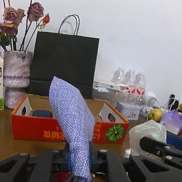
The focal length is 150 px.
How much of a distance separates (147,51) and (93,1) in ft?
1.28

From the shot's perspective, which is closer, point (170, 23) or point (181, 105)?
point (170, 23)

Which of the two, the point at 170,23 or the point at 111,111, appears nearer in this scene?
the point at 111,111

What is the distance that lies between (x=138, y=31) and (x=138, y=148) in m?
0.69

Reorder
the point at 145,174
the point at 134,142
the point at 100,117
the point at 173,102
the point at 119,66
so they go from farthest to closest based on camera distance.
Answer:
the point at 173,102
the point at 119,66
the point at 100,117
the point at 134,142
the point at 145,174

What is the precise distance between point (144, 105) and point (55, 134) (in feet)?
1.86

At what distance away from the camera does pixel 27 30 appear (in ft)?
1.56

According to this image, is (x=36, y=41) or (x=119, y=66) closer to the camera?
(x=36, y=41)

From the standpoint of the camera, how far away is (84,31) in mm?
662

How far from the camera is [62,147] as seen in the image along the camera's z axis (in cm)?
35.3

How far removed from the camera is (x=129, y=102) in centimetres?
71.5

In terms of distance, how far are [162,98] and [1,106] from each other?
873mm

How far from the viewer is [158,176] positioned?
6.0cm

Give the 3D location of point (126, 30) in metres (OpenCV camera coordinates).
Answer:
(0.189, -0.316, 0.704)

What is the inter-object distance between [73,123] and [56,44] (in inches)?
19.17

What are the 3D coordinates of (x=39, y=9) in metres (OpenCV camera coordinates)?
(-0.173, -0.289, 0.436)

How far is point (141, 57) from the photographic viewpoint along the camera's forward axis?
753 millimetres

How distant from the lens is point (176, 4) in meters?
0.73

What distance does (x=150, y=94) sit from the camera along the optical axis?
2.459ft

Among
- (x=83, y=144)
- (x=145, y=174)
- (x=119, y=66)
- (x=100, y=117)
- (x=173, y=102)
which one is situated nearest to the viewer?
(x=145, y=174)

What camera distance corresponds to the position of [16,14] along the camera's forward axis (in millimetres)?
397

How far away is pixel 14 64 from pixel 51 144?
344mm

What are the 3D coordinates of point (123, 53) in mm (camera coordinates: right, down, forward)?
(167, -193, 727)
